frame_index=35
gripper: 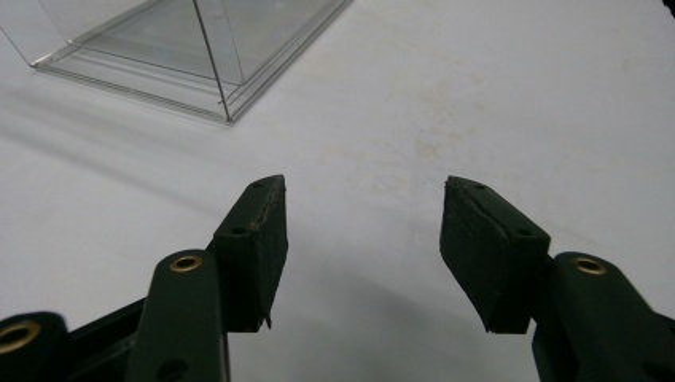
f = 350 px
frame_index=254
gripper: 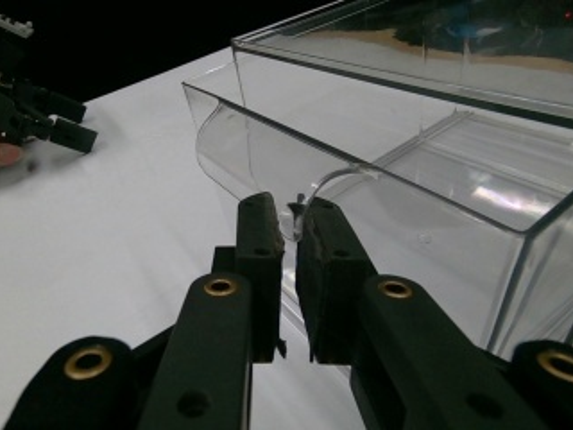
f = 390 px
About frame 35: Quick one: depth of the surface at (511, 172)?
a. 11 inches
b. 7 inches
b

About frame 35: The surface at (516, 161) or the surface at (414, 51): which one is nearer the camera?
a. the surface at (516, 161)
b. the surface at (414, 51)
a

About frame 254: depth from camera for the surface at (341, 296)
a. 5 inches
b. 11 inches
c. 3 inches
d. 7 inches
c

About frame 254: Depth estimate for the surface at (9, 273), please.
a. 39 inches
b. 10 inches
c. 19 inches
b

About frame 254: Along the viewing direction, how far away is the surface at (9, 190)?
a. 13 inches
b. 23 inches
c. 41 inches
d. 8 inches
a

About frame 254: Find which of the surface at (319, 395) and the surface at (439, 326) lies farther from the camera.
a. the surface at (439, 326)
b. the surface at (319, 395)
b

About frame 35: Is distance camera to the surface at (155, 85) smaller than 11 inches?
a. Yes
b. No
a

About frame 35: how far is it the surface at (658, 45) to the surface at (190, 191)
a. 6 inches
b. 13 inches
b

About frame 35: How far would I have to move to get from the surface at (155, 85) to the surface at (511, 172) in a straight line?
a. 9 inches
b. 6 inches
a

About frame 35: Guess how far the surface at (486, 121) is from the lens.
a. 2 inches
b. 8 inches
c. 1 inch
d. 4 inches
b

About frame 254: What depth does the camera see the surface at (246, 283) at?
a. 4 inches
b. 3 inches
b

